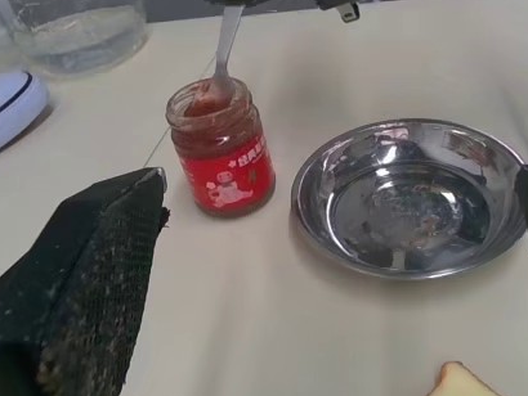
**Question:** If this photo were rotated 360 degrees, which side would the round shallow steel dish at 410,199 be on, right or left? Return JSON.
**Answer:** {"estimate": "right"}

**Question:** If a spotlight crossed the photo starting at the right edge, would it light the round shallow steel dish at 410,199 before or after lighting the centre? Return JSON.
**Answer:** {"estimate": "before"}

